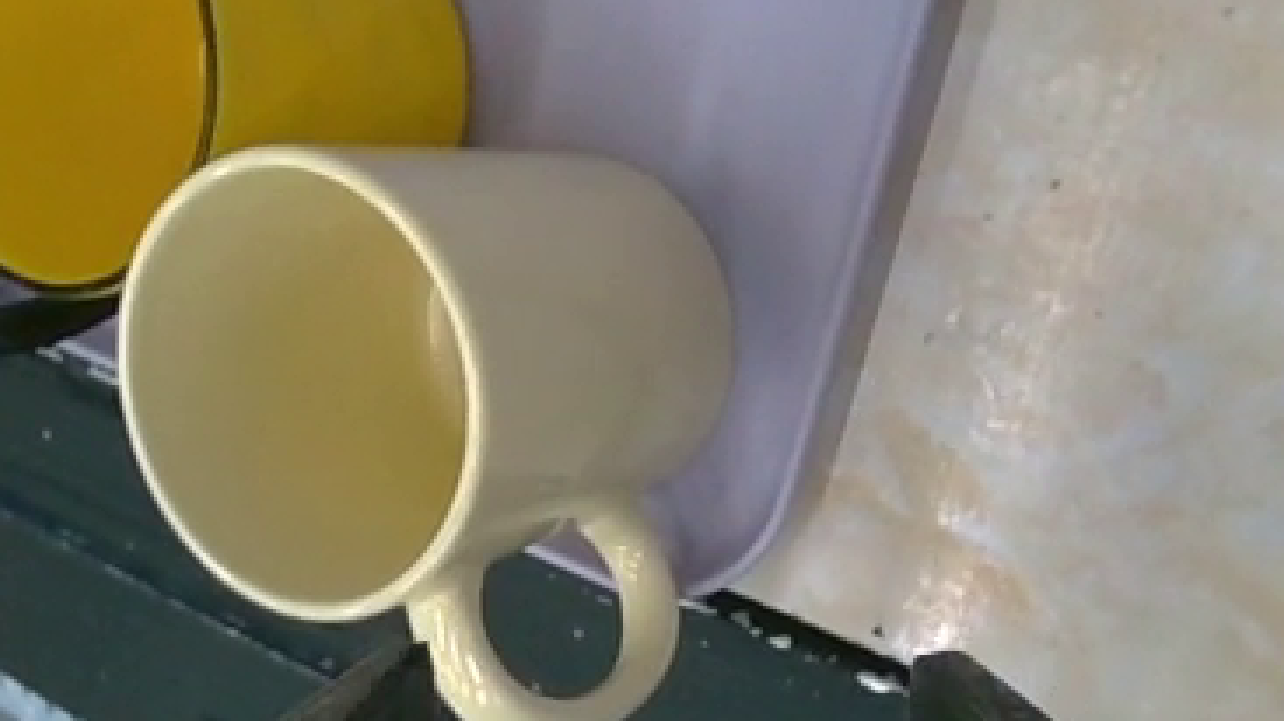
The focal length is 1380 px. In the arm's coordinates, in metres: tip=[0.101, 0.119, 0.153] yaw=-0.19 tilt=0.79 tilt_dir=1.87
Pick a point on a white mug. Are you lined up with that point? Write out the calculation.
White mug: pixel (400, 362)
Where the gripper would land if it went straight down: (992, 427)
Error right in the image ~ -0.115 m
Error up in the image ~ 0.011 m
Image right, in the arm's axes = (cos(yaw), sin(yaw)) = (cos(-0.19), sin(-0.19)) = (0.982, -0.189)
Image up, in the arm's axes = (-sin(yaw), cos(yaw)) = (0.189, 0.982)
Move = error right * image right + error up * image up = -0.115 * (0.982, -0.189) + 0.011 * (0.189, 0.982) = (-0.111, 0.033) m
Goal = tip + move = (0.101, 0.119) + (-0.111, 0.033) = (-0.010, 0.152) m
Distance to move = sqrt((-0.111)**2 + 0.033**2) = 0.116 m
Lined up (within 0.02 m)? 0.116 >= 0.02, so no
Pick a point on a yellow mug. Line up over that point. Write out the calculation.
Yellow mug: pixel (127, 5)
Where the gripper would land if it went straight down: (992, 427)
Error right in the image ~ -0.174 m
Error up in the image ~ 0.085 m
Image right, in the arm's axes = (cos(yaw), sin(yaw)) = (cos(-0.19), sin(-0.19)) = (0.982, -0.189)
Image up, in the arm's axes = (-sin(yaw), cos(yaw)) = (0.189, 0.982)
Move = error right * image right + error up * image up = -0.174 * (0.982, -0.189) + 0.085 * (0.189, 0.982) = (-0.155, 0.116) m
Goal = tip + move = (0.101, 0.119) + (-0.155, 0.116) = (-0.054, 0.235) m
Distance to move = sqrt((-0.155)**2 + 0.116**2) = 0.194 m
Lined up to begin with (within 0.02 m)? 0.194 >= 0.02, so no
